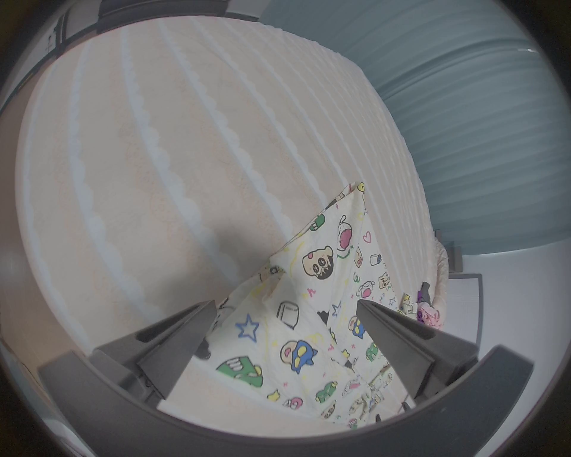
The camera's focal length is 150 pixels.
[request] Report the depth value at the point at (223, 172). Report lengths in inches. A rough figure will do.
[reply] Its depth is about 6 inches.
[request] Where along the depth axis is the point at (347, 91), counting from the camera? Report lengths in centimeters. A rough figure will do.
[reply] Somewhere near 38 centimeters.
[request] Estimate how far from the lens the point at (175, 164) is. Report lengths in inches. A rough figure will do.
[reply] Roughly 5 inches.
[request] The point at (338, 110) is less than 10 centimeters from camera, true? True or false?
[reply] false
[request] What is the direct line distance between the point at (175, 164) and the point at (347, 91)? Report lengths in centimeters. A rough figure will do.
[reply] Somewhere around 57 centimeters.
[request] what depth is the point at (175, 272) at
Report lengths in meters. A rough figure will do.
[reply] About 0.11 meters from the camera.
